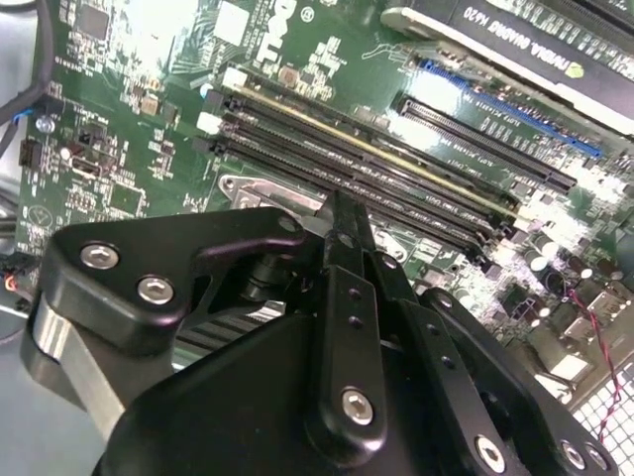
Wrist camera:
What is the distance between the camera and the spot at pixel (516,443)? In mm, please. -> 87
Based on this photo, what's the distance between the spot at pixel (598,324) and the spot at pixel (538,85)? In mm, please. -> 165
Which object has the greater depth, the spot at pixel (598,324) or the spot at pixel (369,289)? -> spot at pixel (598,324)
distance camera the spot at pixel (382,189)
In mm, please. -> 193
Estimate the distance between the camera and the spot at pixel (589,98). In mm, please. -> 107
